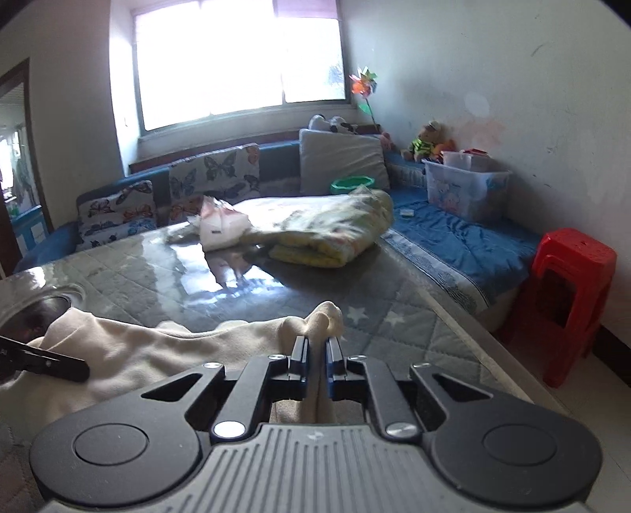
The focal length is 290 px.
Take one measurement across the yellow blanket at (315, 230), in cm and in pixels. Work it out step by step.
Real size ≈ 23.8 cm
Edges: (240, 239), (392, 221)
Size in pixels = √((392 - 240)² + (239 - 221)²) = 153 px
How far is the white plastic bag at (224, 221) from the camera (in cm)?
46.0
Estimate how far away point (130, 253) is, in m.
0.50
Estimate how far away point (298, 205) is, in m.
0.61
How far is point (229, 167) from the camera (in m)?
1.72
